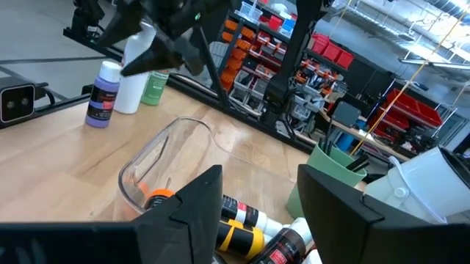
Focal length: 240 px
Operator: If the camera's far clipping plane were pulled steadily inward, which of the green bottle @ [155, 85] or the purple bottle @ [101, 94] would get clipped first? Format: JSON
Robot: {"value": "the green bottle"}
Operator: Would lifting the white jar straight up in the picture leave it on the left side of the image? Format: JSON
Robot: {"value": "yes"}
